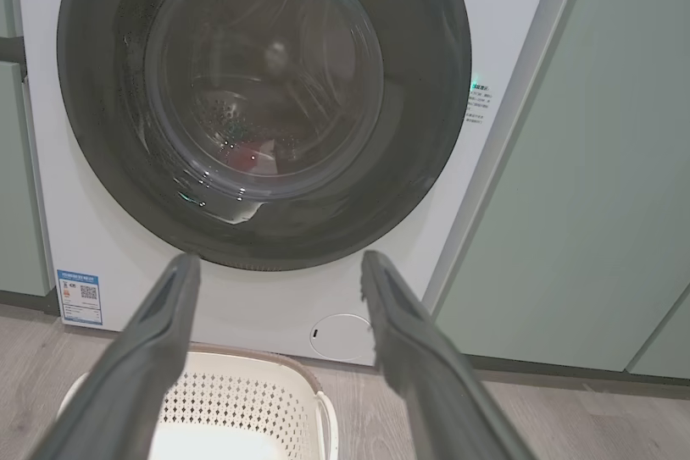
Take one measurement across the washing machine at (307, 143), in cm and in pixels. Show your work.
True size: about 61.9 cm
Edges: (34, 143), (484, 143)
Apparent size = 484 - 34 = 450 px
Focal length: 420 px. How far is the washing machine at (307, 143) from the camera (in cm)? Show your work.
Distance from the camera = focal length * true size / apparent size = 420 * 61.9 / 450 = 57.8 cm
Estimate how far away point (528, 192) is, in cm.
59.8
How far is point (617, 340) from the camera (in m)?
0.749
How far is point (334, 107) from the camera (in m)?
0.554
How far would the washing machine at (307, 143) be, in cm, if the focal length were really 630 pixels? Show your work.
Distance from the camera = focal length * true size / apparent size = 630 * 61.9 / 450 = 86.7 cm
